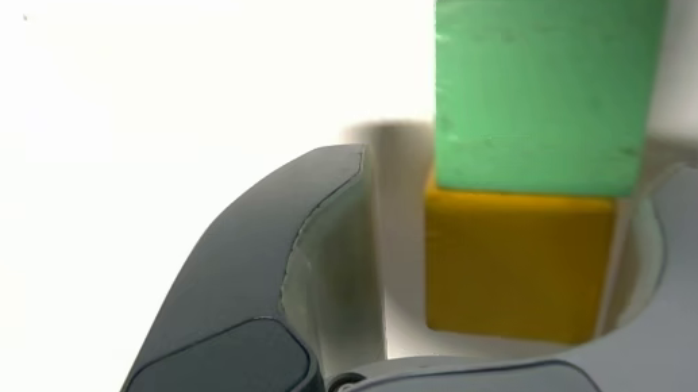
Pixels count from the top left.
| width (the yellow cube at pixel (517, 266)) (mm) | 39 |
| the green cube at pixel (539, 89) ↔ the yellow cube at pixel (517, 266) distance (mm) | 39 |
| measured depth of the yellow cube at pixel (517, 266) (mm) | 118 |
